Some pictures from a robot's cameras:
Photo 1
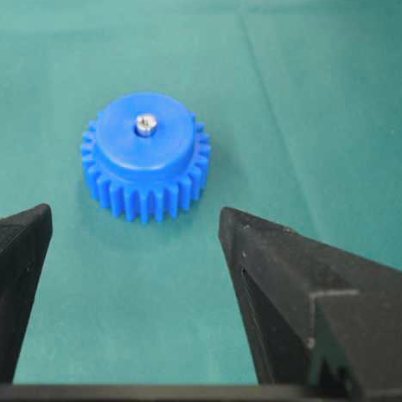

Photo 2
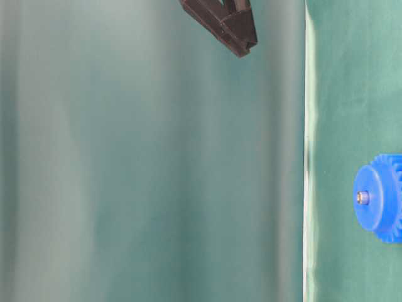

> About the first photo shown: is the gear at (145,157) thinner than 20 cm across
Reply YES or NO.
YES
